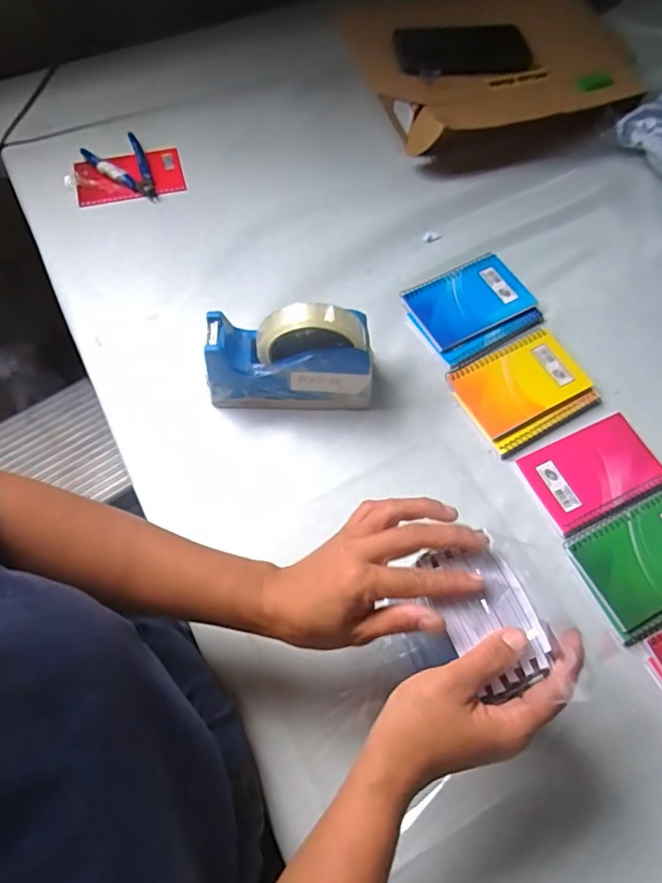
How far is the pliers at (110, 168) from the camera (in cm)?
65.8
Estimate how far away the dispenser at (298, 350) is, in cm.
49.6
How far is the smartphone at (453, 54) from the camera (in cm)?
68.5
